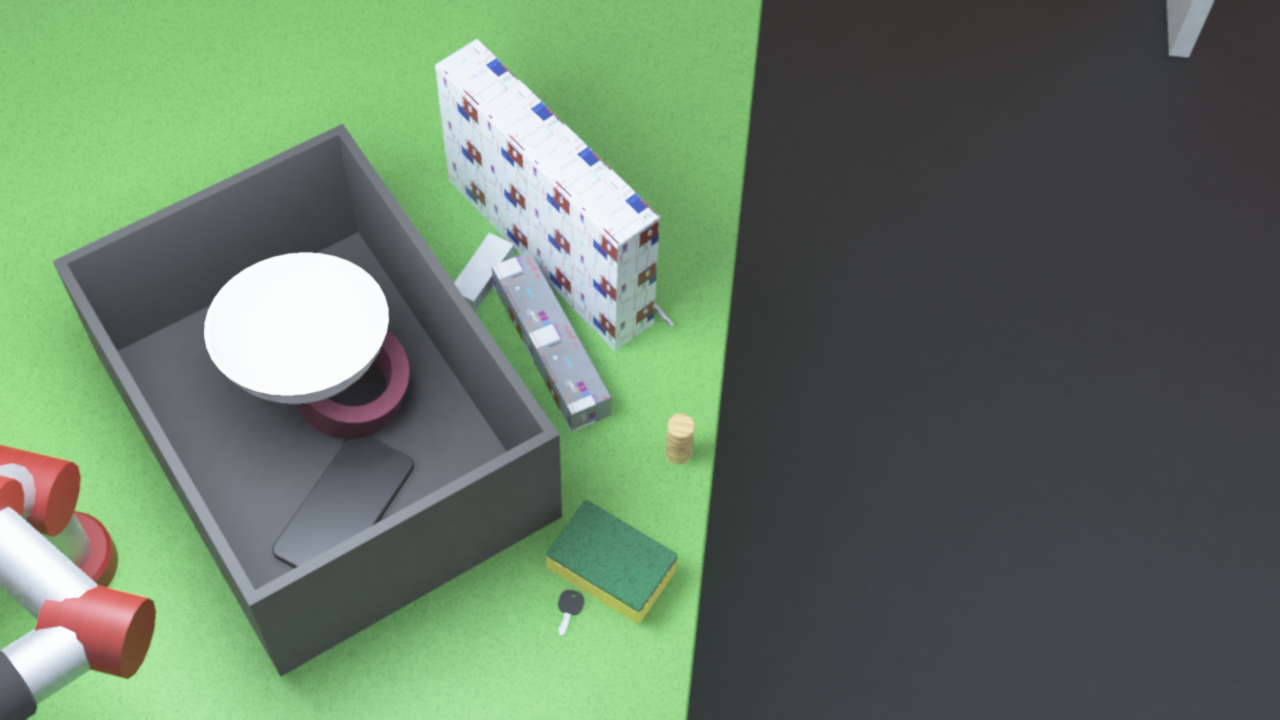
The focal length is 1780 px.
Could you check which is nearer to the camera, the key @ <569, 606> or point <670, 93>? The key @ <569, 606>
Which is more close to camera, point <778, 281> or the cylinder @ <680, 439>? The cylinder @ <680, 439>
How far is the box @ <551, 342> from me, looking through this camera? 176 cm
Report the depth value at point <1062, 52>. 282 cm
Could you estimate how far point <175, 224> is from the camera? 168 cm
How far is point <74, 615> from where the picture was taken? 139 cm
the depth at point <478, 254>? 183 cm
